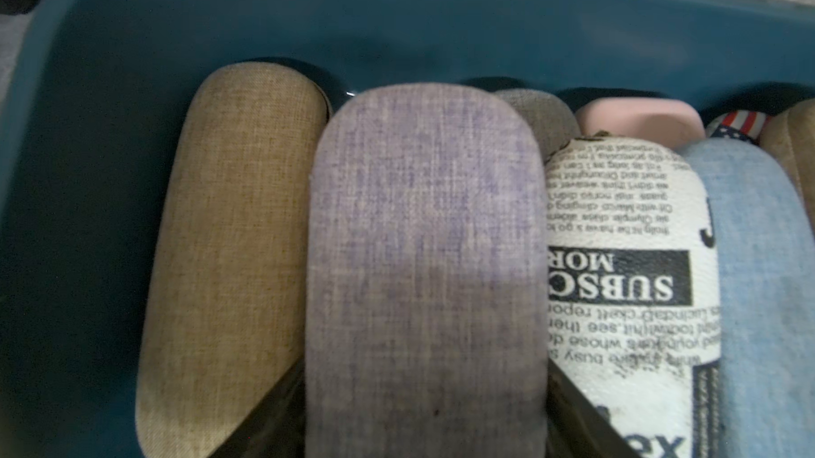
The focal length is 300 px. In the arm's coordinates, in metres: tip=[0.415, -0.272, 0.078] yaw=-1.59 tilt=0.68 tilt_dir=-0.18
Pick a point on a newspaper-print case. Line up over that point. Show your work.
Newspaper-print case: at (623, 253)
Spot straight below the gripper: (415, 345)
Gap right in the image: about 0.057 m
Gap up in the image: about 0.032 m
Image right, in the arm's axes = (cos(yaw), sin(yaw)) = (cos(-1.59), sin(-1.59)) = (-0.019, -1.000)
Image up, in the arm's axes = (-sin(yaw), cos(yaw)) = (1.000, -0.019)
Move = gap right * image right + gap up * image up = 0.057 * (-0.019, -1.000) + 0.032 * (1.000, -0.019) = (0.031, -0.058) m
New position = tip + move = (0.415, -0.272) + (0.031, -0.058) = (0.446, -0.330) m
Distance to move = sqrt(0.031^2 + (-0.058)^2) = 0.066 m
Already lined up (within 0.02 m)? 0.066 >= 0.02, so no
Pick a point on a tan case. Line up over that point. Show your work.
Tan case: at (237, 230)
Spot straight below the gripper: (415, 345)
Gap right in the image: about -0.070 m
Gap up in the image: about 0.041 m
Image right, in the arm's axes = (cos(yaw), sin(yaw)) = (cos(-1.59), sin(-1.59)) = (-0.019, -1.000)
Image up, in the arm's axes = (-sin(yaw), cos(yaw)) = (1.000, -0.019)
Move = gap right * image right + gap up * image up = -0.070 * (-0.019, -1.000) + 0.041 * (1.000, -0.019) = (0.042, 0.069) m
New position = tip + move = (0.415, -0.272) + (0.042, 0.069) = (0.457, -0.203) m
Distance to move = sqrt(0.042^2 + 0.069^2) = 0.081 m
Already lined up (within 0.02 m)? 0.081 >= 0.02, so no
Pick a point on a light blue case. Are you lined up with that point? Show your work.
Light blue case: at (775, 300)
Spot straight below the gripper: (415, 345)
Gap right in the image: about 0.123 m
Gap up in the image: about 0.016 m
Image right, in the arm's axes = (cos(yaw), sin(yaw)) = (cos(-1.59), sin(-1.59)) = (-0.019, -1.000)
Image up, in the arm's axes = (-sin(yaw), cos(yaw)) = (1.000, -0.019)
Move = gap right * image right + gap up * image up = 0.123 * (-0.019, -1.000) + 0.016 * (1.000, -0.019) = (0.014, -0.123) m
New position = tip + move = (0.415, -0.272) + (0.014, -0.123) = (0.429, -0.395) m
Distance to move = sqrt(0.014^2 + (-0.123)^2) = 0.124 m
Lined up (within 0.02 m)? 0.124 >= 0.02, so no
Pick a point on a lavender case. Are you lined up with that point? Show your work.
Lavender case: at (428, 253)
Spot straight below the gripper: (415, 345)
Gap right in the image: about -0.004 m
Gap up in the image: about 0.032 m
Image right, in the arm's axes = (cos(yaw), sin(yaw)) = (cos(-1.59), sin(-1.59)) = (-0.019, -1.000)
Image up, in the arm's axes = (-sin(yaw), cos(yaw)) = (1.000, -0.019)
Move = gap right * image right + gap up * image up = -0.004 * (-0.019, -1.000) + 0.032 * (1.000, -0.019) = (0.032, 0.003) m
New position = tip + move = (0.415, -0.272) + (0.032, 0.003) = (0.447, -0.269) m
Distance to move = sqrt(0.032^2 + 0.003^2) = 0.032 m
Lined up (within 0.02 m)? 0.032 >= 0.02, so no
